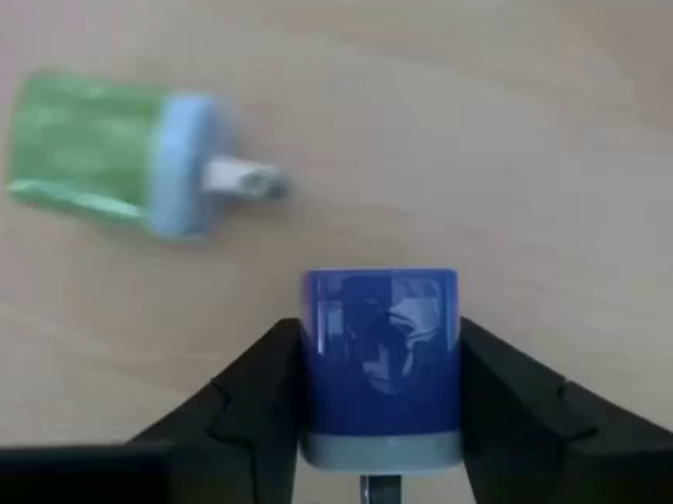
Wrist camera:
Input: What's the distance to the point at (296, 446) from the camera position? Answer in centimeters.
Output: 8.7
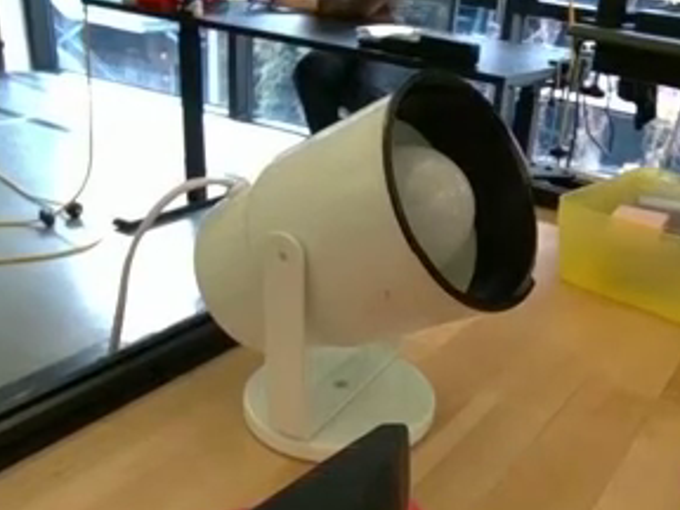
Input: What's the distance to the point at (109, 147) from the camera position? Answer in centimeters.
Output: 405.9
